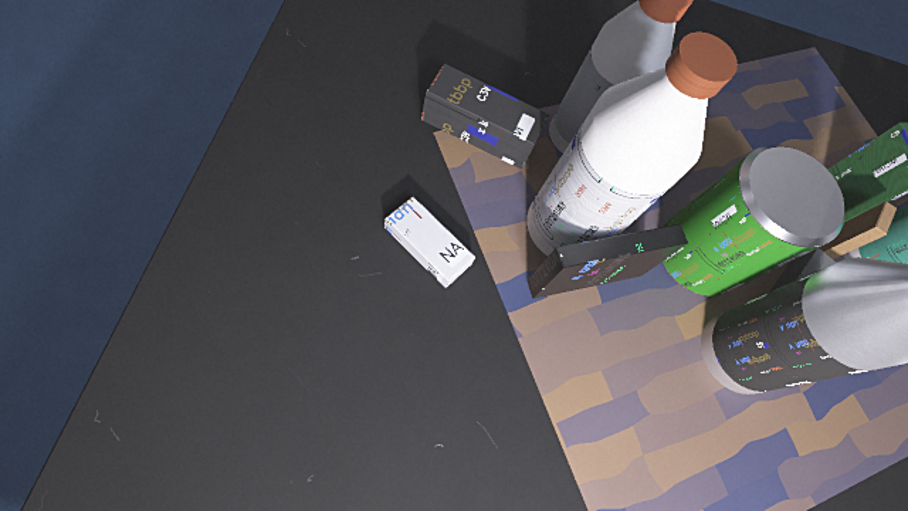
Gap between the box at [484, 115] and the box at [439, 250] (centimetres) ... 8
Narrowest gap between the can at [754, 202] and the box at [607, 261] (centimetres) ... 2
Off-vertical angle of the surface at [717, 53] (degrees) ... 90
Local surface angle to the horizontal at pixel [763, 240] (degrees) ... 90
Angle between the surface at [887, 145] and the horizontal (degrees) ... 90
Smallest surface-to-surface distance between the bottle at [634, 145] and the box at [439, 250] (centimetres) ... 5
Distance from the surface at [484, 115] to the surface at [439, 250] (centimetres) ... 11
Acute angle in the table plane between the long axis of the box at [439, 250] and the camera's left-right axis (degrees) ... 44
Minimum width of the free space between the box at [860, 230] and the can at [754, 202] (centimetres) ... 7
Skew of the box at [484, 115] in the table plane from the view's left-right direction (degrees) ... 25
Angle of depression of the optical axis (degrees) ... 66
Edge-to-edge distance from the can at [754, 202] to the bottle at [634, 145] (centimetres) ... 4
